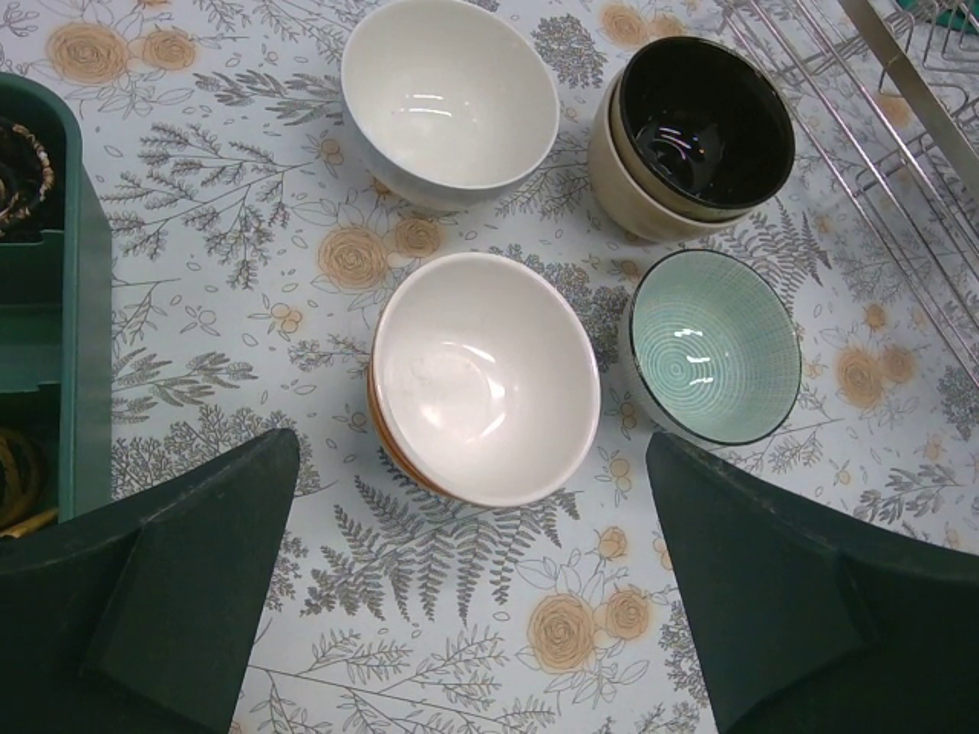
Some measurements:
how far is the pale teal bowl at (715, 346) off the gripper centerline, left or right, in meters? 0.146 meters right
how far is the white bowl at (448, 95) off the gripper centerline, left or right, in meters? 0.017 meters left
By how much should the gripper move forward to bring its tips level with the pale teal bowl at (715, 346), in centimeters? 16.6 centimeters
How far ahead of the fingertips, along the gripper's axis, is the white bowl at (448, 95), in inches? 10.6 inches
